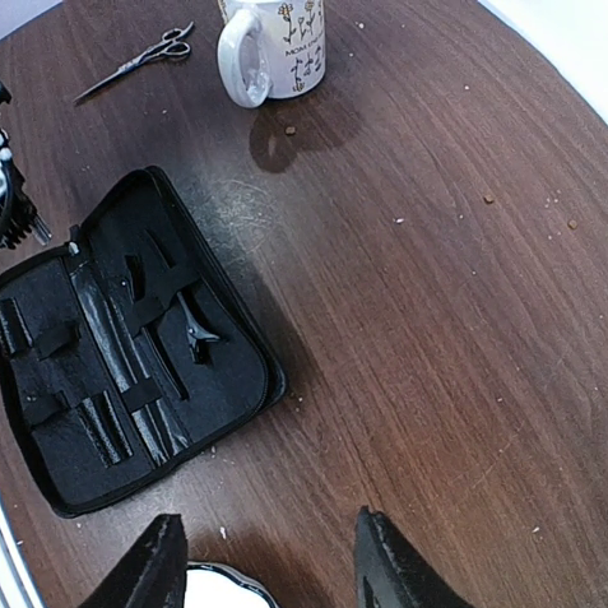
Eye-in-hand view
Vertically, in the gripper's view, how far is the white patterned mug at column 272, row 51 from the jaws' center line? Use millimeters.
Up 151 millimeters.

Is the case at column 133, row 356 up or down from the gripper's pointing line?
Down.

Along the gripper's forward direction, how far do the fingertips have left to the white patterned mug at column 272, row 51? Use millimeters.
309 millimeters.

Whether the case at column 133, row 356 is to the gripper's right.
No.

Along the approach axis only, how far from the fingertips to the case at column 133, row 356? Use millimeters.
212 millimeters.

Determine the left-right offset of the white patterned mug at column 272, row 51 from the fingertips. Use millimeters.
Right 5 millimeters.

